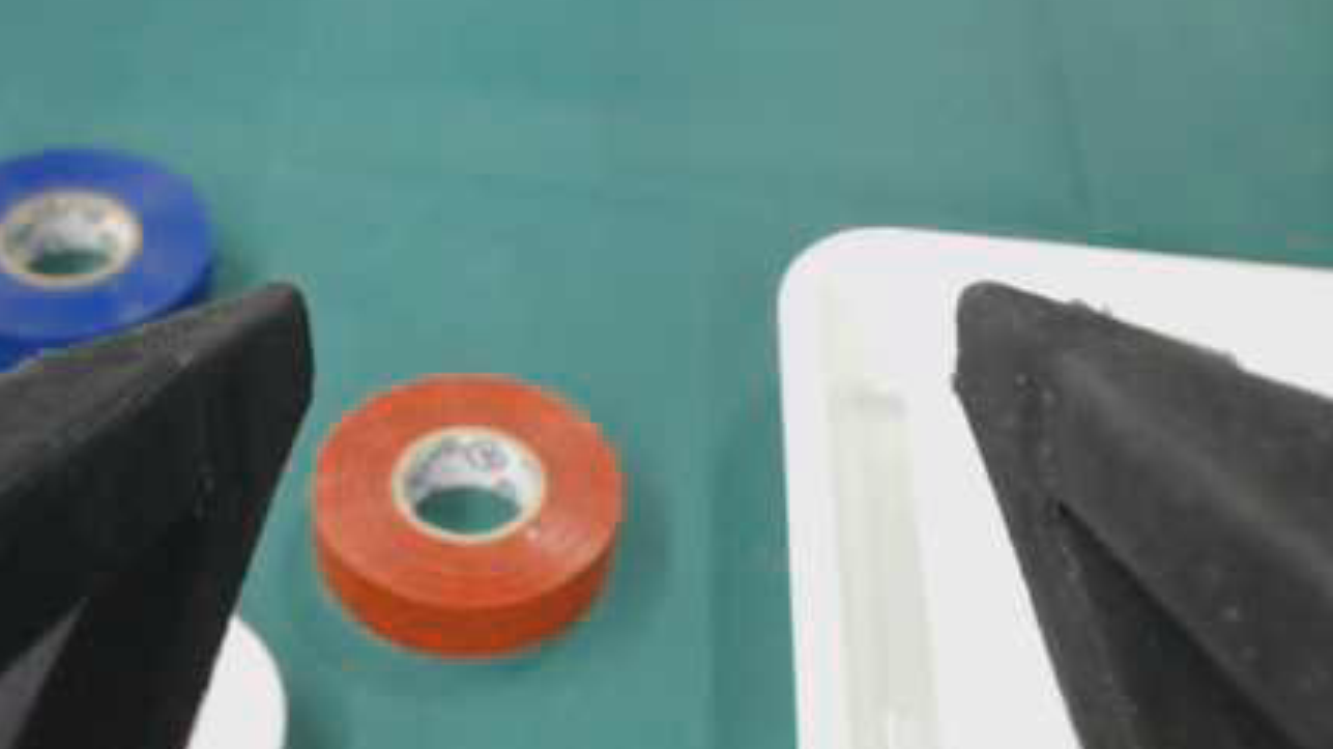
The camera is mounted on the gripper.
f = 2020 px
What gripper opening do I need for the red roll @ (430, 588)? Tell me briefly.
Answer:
2.7 in
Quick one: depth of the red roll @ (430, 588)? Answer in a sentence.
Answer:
The red roll @ (430, 588) sits about 17.5 in away.
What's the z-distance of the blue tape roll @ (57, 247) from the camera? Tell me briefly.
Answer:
Looks like 20.6 in.
